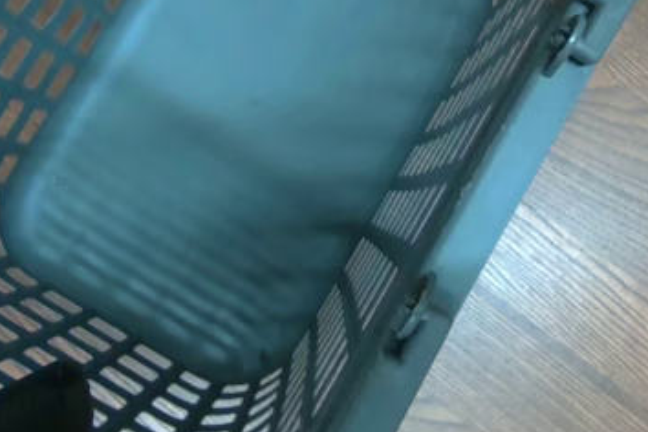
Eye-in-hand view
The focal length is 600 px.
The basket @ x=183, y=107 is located 384 millimetres from the end effector's fingertips.
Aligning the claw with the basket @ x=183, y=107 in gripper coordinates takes 154 millimetres left and 68 millimetres down.
